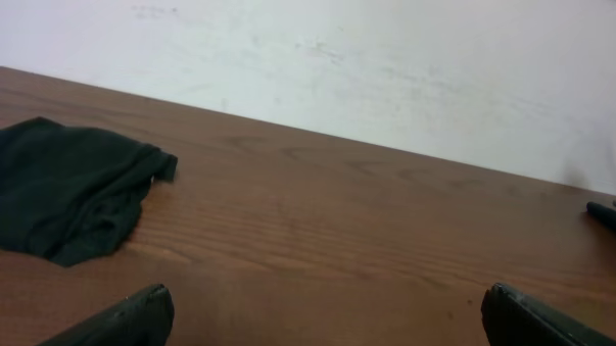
required lateral move for the black garment seen at [78, 171] ... Left.
TCP to the black garment seen at [78, 171] along tool axis ... 216 millimetres.
